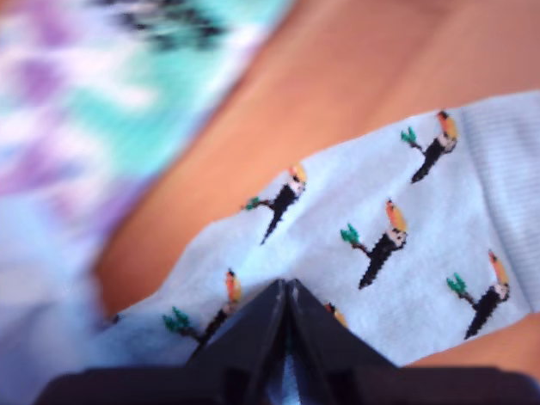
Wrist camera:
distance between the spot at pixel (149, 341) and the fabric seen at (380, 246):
8 cm
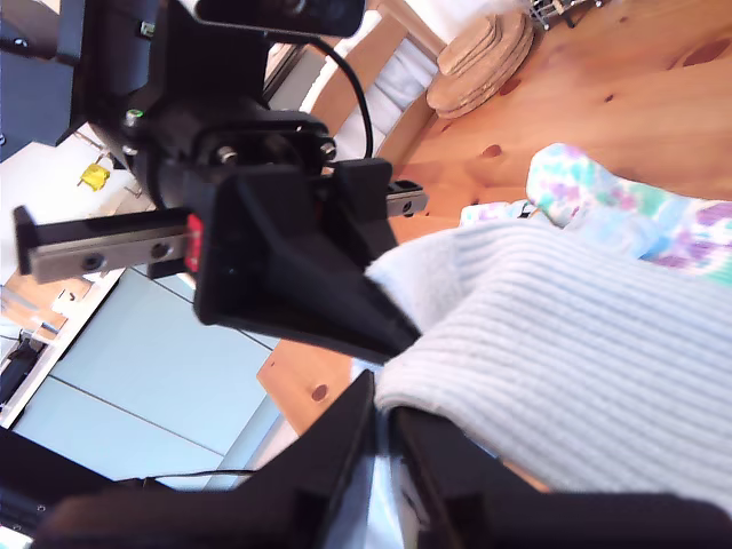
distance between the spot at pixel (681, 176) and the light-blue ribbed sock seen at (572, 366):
36 cm
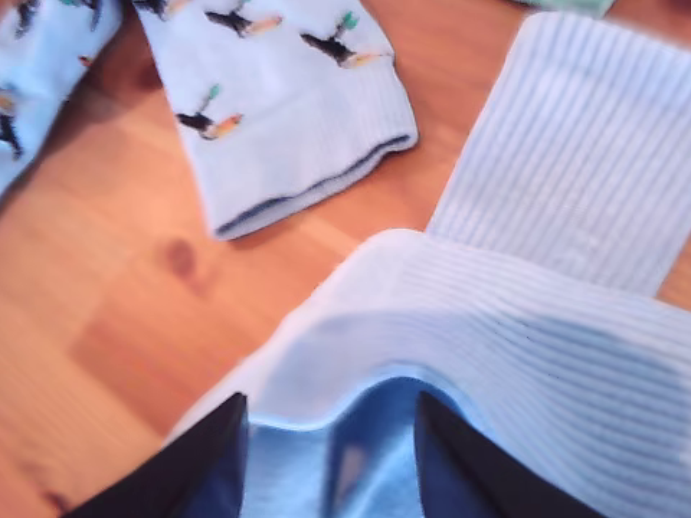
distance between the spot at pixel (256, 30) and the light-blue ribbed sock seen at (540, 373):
16 cm
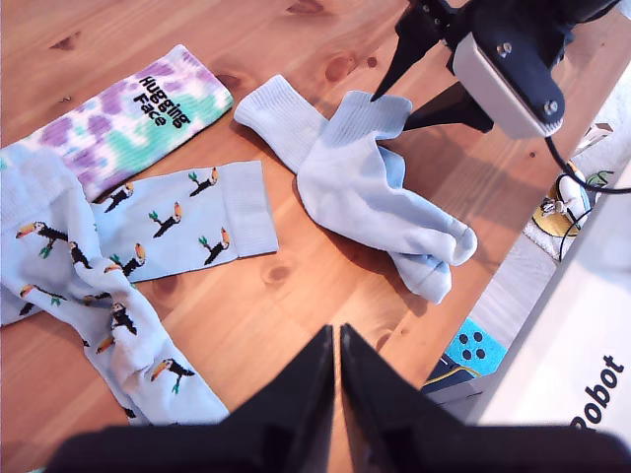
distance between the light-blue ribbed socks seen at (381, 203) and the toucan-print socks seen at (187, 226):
15 cm
